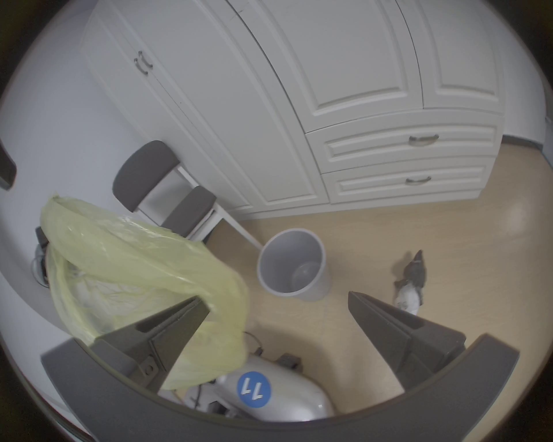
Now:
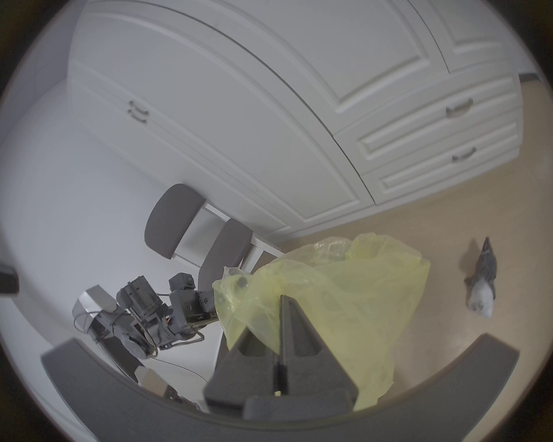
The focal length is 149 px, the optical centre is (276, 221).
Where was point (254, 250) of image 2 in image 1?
[213, 215]
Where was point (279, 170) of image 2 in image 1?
[253, 151]
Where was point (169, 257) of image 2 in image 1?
[132, 210]
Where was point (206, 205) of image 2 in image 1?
[179, 168]
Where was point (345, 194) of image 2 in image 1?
[305, 187]
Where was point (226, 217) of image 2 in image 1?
[195, 184]
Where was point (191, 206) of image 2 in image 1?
[164, 165]
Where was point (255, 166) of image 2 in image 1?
[233, 142]
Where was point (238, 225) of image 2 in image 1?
[204, 193]
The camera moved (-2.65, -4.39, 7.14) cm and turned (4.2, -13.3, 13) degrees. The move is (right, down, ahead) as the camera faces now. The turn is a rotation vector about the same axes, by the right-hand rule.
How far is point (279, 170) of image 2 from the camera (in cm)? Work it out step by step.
In image 1: (253, 151)
Lens distortion: small
Without the rotation = (253, 151) rotated by (-4.2, 13.3, -13) degrees = (274, 168)
Disparity in x = 274 − 279 = -5 px, too small to triangulate
Estimated depth ≈ 53.7 cm
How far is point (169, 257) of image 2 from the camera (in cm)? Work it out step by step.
In image 1: (132, 210)
Lens distortion: too large to triangulate
Estimated depth ≈ 68.3 cm
